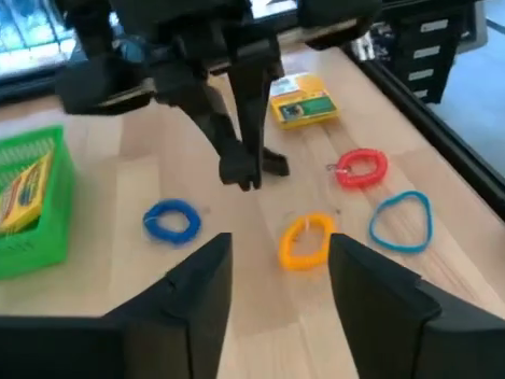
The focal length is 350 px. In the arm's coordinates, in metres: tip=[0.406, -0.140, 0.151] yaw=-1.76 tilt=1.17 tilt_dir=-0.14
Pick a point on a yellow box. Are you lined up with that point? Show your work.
Yellow box: at (303, 104)
Where the gripper would land, going straight down: below the image
Gap right in the image ≈ 0.039 m
Gap up in the image ≈ 0.305 m
Image right, in the arm's axes = (cos(yaw), sin(yaw)) = (cos(-1.76), sin(-1.76)) = (-0.188, -0.982)
Image up, in the arm's axes = (-sin(yaw), cos(yaw)) = (0.982, -0.188)
Move = gap right × image right + gap up × image up = 0.039 × (-0.188, -0.982) + 0.305 × (0.982, -0.188) = (0.292, -0.096) m
New position = tip + move = (0.406, -0.140) + (0.292, -0.096) = (0.698, -0.236) m
Length of the move = √(0.292² + (-0.096)²) = 0.307 m
Lined up (within 0.02 m)? 0.307 ≥ 0.02, so no
